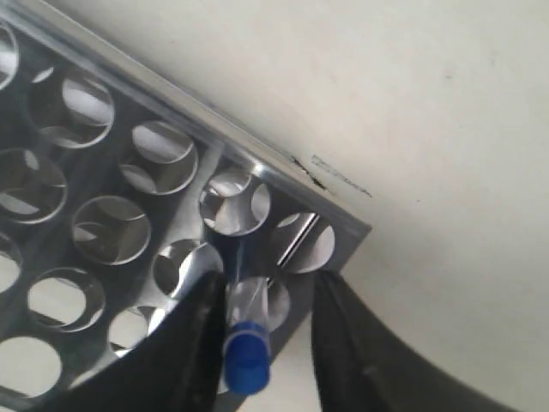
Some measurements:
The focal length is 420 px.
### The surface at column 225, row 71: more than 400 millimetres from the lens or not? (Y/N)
N

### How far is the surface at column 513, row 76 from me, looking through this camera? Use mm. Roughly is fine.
229 millimetres

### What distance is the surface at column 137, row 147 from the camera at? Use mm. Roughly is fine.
120 millimetres

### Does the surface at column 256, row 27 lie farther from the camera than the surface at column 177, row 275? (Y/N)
Y

